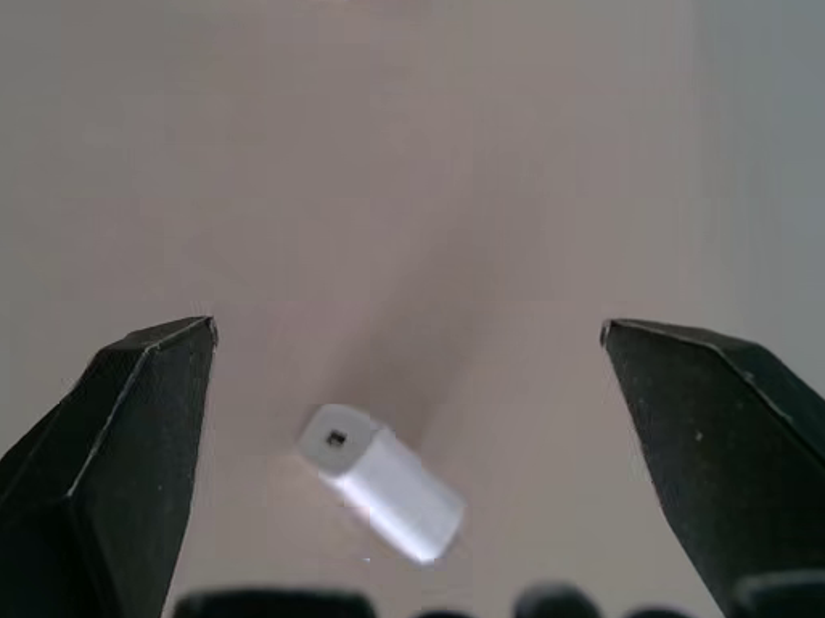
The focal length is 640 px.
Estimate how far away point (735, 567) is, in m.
0.071
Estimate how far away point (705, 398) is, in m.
0.076
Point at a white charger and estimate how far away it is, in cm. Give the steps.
Position in the image: (383, 482)
Opposite edges: (313, 413), (449, 543)
Size in pixels = √((449 - 313)² + (543 - 413)²) = 188 px
Physical size ≈ 6.7 cm
Distance = focal length · physical size / size in pixels = 640 · 6.7 / 188 = 22.8 cm
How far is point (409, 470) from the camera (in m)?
0.221
